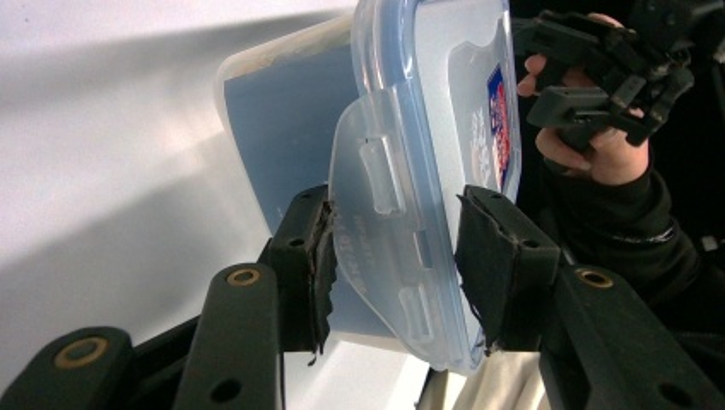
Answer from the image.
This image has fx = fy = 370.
[request] Report the point-to-point distance between the spot at [137, 265] and the spot at [609, 38]. Report lengths in mm. Use a full sentence.
[reply] The segment joining the spot at [137, 265] and the spot at [609, 38] has a length of 313 millimeters.
[request] How far is the spot at [137, 265] from me, looking through this camera? Report lengths in mm. Use a full sentence.
[reply] From the lens, the spot at [137, 265] is about 111 millimeters away.
[request] depth check: the spot at [619, 178] beyond the spot at [609, 38]? Yes or no?
[reply] yes
[request] The spot at [571, 154] or the spot at [296, 277]: which one is farther away from the camera? Use a full sentence.
[reply] In this photo, of the spot at [571, 154] and the spot at [296, 277], the more distant one is the spot at [571, 154].
[request] Estimate how far the spot at [571, 154] lies from the spot at [296, 277] in the physical scene. Report lengths in mm. Use a full sentence.
[reply] The 3D distance between the spot at [296, 277] and the spot at [571, 154] comes to 293 millimeters.
[request] Report the depth value at the spot at [556, 304]. Report lengths in mm. Use a full sentence.
[reply] Seen from the camera, the spot at [556, 304] lies at a depth of 69 millimeters.
[request] how far away is the spot at [619, 178] from the spot at [556, 304]
Report lengths in mm. Use a full sentence.
[reply] The 3D distance between the spot at [556, 304] and the spot at [619, 178] comes to 305 millimeters.
[request] Estimate depth: the spot at [301, 204]. Report lengths in mm. Use a full sentence.
[reply] Relative to the camera, the spot at [301, 204] sits at a depth of 95 millimeters.
